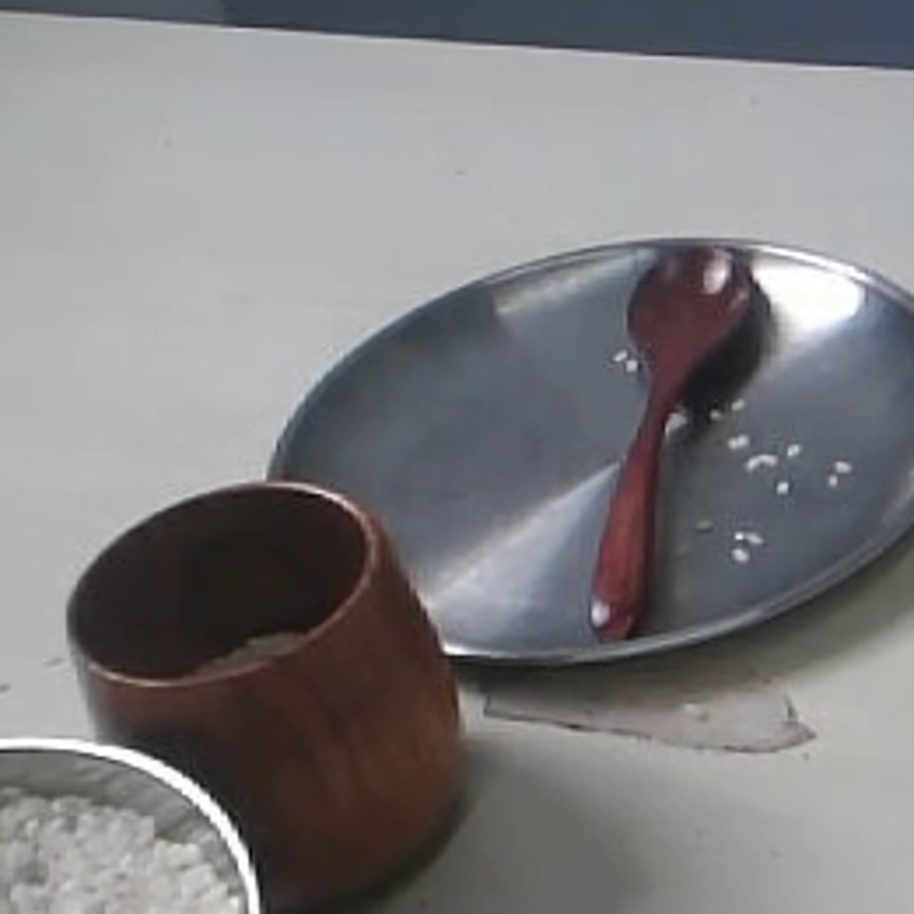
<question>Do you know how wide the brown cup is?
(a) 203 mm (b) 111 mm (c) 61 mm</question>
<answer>c</answer>
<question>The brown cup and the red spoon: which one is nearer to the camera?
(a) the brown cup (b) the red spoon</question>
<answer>a</answer>
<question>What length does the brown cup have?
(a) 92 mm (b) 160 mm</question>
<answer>a</answer>
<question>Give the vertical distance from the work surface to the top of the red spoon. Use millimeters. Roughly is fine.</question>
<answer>18 mm</answer>
